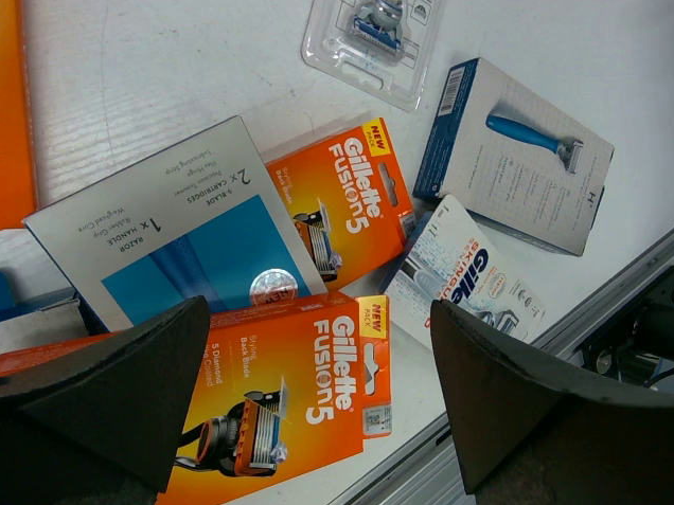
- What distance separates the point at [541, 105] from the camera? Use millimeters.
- About 348 mm
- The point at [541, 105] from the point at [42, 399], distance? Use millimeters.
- About 385 mm
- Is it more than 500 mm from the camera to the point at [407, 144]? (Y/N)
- N
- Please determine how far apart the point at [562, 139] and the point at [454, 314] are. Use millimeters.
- About 313 mm
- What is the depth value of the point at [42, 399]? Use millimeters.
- About 64 mm
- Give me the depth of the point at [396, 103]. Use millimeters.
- About 326 mm
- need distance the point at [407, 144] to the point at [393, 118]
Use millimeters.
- About 24 mm
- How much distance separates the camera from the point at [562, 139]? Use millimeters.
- About 364 mm
